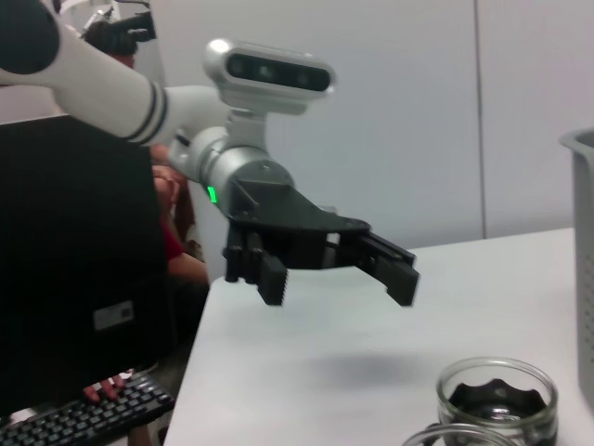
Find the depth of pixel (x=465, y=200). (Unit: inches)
Roughly 30.4 inches from the viewpoint.
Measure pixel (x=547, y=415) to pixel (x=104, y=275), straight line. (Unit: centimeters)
I get 54.9 centimeters.
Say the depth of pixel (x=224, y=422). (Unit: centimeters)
Depth: 45.2 centimeters.
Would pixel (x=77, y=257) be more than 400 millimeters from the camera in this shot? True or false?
true
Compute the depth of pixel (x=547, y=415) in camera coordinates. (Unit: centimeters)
Depth: 34.4 centimeters.
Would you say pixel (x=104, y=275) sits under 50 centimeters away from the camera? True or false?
false
